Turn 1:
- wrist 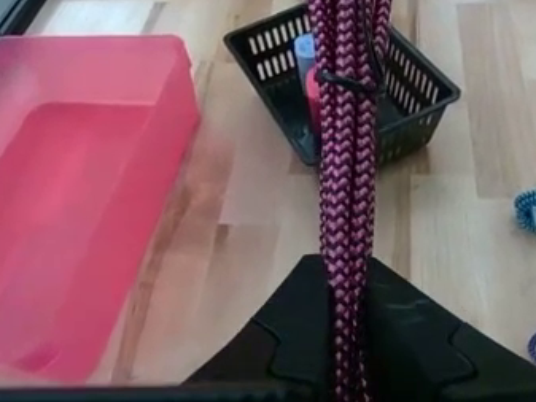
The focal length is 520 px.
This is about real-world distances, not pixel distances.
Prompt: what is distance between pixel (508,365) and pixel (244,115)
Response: 0.376 metres

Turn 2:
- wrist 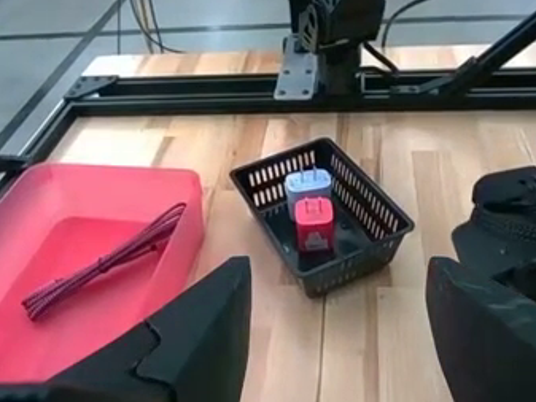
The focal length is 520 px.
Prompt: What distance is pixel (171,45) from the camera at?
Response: 2.717 metres

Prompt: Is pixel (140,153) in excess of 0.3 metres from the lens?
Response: Yes

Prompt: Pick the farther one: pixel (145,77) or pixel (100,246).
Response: Pixel (145,77)

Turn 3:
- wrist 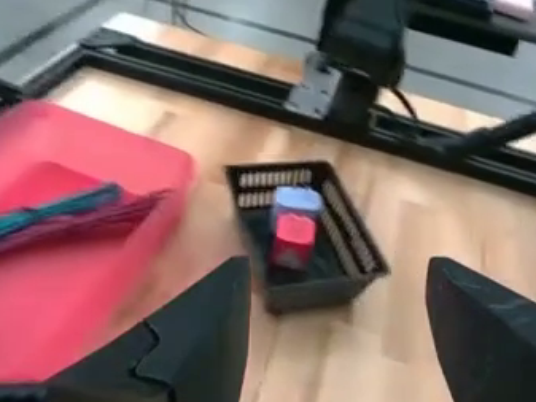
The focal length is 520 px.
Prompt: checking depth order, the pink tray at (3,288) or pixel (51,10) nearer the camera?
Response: The pink tray at (3,288)

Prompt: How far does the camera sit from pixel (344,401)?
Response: 0.396 metres

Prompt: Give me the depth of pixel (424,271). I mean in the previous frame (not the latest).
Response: 0.457 metres

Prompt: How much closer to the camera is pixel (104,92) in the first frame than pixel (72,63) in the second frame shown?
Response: 2.240 metres

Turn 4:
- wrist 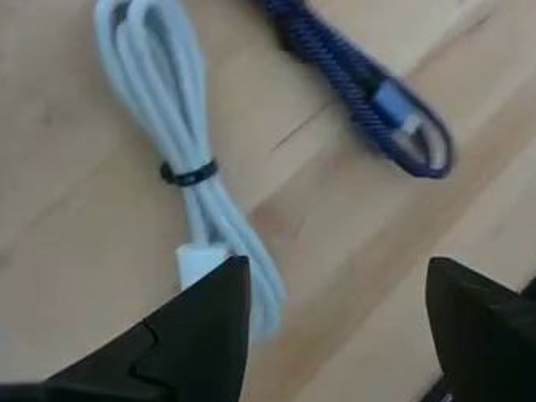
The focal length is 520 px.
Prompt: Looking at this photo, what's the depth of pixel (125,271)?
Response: 0.161 metres

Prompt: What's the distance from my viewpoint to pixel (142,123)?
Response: 0.141 metres

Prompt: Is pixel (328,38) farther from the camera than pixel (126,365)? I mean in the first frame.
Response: No

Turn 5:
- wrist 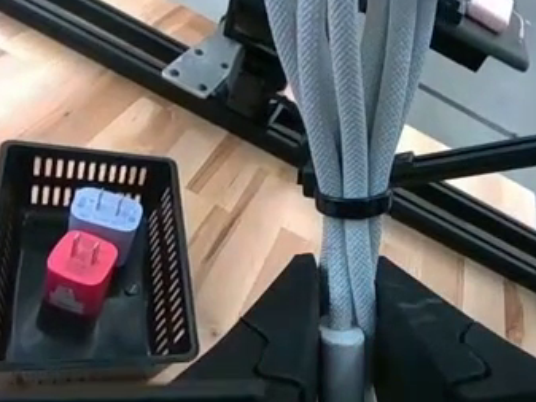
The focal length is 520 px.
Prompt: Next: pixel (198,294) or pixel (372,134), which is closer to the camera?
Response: Pixel (372,134)

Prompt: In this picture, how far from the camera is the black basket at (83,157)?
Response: 0.355 metres

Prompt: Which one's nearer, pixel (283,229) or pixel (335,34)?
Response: Pixel (335,34)

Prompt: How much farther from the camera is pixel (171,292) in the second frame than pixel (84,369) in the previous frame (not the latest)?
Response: 0.386 metres

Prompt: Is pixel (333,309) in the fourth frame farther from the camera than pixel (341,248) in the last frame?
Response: Yes

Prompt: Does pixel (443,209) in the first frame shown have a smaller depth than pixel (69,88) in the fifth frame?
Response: Yes

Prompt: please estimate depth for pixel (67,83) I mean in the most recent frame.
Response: 0.473 metres

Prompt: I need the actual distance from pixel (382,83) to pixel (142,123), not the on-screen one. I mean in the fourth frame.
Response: 0.079 metres

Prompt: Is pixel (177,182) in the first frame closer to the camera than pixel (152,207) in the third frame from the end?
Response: Yes

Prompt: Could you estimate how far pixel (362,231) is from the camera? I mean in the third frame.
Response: 0.464 metres

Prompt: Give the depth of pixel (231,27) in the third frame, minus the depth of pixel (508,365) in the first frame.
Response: 2.672 metres

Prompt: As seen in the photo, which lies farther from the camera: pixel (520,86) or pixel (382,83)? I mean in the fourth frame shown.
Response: Pixel (520,86)

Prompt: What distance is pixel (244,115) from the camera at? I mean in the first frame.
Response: 0.423 metres

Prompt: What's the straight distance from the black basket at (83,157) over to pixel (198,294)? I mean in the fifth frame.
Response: 0.123 metres

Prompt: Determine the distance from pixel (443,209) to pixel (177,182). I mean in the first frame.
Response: 0.194 metres

